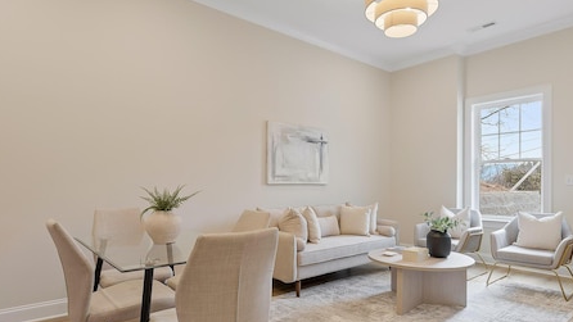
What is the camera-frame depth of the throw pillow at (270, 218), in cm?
405.5
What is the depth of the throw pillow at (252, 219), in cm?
261.3
